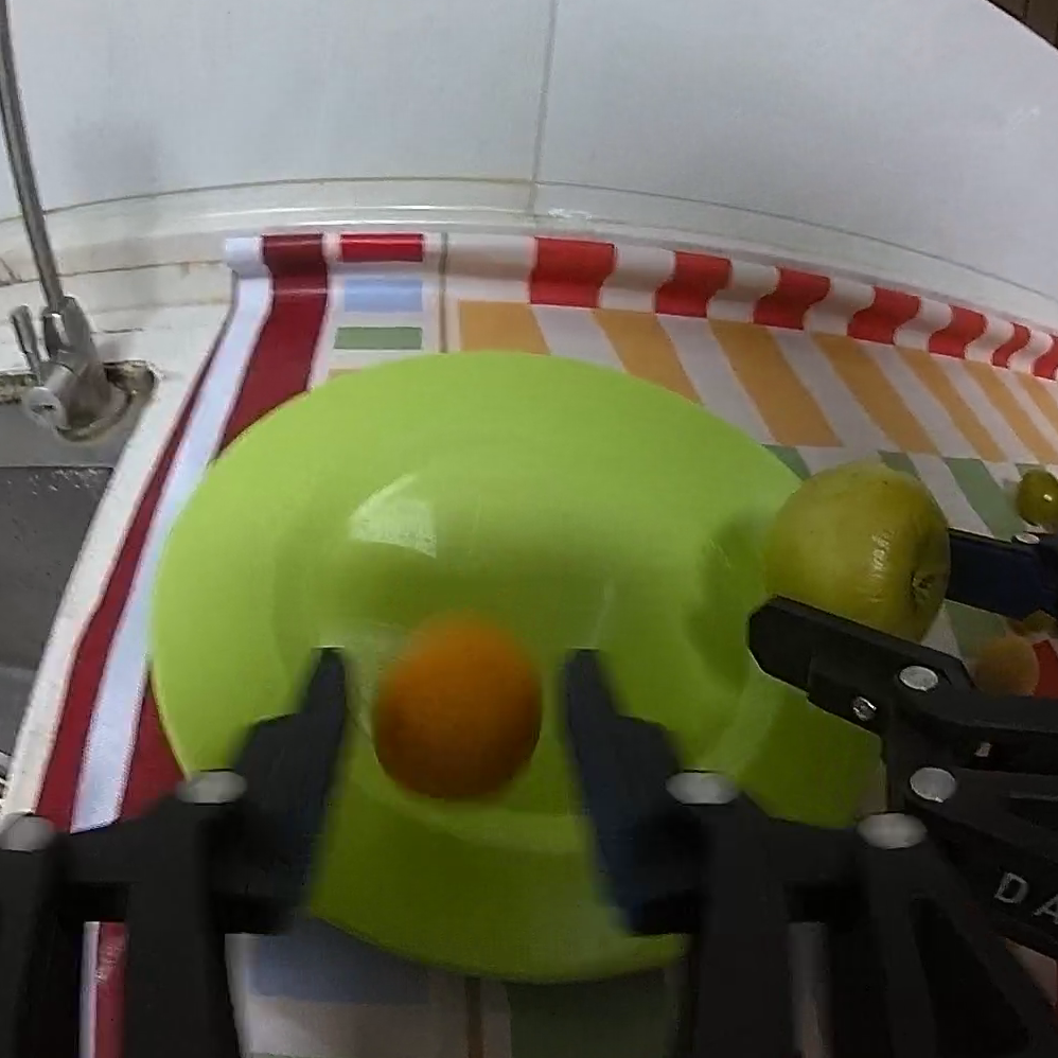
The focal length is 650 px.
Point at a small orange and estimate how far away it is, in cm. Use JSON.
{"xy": [460, 697], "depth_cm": 10.0}
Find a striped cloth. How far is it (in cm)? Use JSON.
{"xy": [371, 1051], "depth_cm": 10.5}
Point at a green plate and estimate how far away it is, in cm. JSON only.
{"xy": [566, 500], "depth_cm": 22.2}
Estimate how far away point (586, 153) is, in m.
0.294
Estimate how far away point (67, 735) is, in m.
0.155
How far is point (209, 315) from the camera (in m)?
0.315
